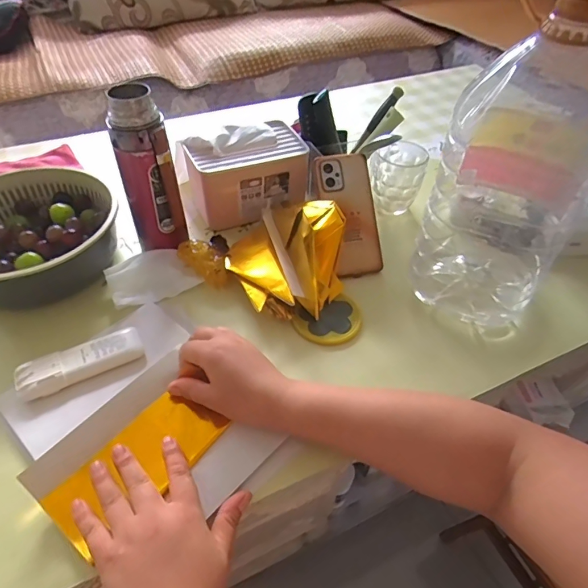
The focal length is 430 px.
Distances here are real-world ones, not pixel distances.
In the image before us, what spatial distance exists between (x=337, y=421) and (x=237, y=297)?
0.764 ft

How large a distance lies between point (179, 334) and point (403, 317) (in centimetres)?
27.2

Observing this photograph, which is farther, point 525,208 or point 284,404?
point 525,208

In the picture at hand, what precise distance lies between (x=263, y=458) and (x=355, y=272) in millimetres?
279

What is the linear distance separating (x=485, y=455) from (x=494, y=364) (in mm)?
187

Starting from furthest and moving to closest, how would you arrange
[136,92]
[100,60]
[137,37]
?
1. [137,37]
2. [100,60]
3. [136,92]

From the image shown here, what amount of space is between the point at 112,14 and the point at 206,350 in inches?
58.73

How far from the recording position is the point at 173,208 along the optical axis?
21.57 inches

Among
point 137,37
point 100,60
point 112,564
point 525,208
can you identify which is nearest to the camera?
point 112,564

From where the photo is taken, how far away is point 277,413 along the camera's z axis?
393 mm

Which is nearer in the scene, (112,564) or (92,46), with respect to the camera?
(112,564)

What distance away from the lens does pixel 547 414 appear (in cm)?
80.0

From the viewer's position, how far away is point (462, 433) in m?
0.352

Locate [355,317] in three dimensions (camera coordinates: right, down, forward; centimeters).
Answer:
(7.5, 2.8, 53.2)

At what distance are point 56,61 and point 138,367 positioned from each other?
1.167m

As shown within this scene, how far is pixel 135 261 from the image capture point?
56.8cm

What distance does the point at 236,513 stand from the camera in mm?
366

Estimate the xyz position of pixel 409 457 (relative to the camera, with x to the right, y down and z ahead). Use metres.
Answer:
(0.098, 0.139, 0.367)

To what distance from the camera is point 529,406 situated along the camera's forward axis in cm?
80.2

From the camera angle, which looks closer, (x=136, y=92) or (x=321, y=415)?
(x=321, y=415)

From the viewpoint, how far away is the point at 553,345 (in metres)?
0.524

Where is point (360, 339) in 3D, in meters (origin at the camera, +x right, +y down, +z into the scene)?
(0.079, 0.054, 0.510)

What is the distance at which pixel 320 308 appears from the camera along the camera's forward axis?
53.3 cm
